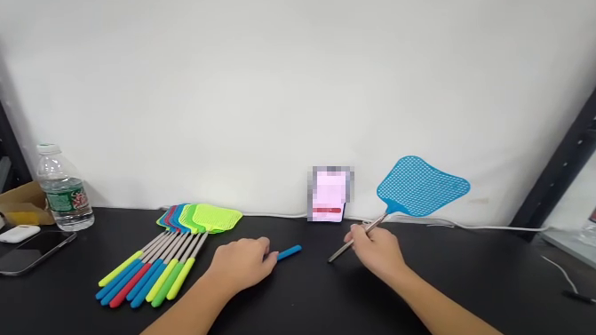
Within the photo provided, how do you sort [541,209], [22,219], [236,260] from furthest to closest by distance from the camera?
1. [541,209]
2. [22,219]
3. [236,260]

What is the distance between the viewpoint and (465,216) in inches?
26.56

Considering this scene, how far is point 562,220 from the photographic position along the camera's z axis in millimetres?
683

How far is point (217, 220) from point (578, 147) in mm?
718

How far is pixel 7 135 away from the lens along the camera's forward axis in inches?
20.62

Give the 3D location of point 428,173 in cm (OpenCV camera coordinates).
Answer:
(17.5, 1.3, 40.9)

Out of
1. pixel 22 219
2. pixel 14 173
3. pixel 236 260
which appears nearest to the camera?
pixel 236 260

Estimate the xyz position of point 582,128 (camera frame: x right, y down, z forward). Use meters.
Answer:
(0.511, -0.089, 0.581)

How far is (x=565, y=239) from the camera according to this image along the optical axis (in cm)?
67.0

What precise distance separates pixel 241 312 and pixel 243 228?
0.238 metres

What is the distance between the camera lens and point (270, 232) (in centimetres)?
56.7

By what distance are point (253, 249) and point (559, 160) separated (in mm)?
638

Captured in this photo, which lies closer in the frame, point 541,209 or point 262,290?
point 262,290

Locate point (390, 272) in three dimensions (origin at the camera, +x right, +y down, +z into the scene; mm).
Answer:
(119, 183, 372)

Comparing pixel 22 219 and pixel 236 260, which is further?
pixel 22 219

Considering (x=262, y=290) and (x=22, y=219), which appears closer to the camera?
(x=262, y=290)

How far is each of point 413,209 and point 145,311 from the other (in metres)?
0.407

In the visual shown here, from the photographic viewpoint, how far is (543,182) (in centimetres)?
63.8

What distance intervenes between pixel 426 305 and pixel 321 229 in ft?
0.986

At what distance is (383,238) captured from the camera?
16.25 inches

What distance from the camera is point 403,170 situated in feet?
1.371

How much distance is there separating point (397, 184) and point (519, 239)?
461 mm

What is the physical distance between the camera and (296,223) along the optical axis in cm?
63.9
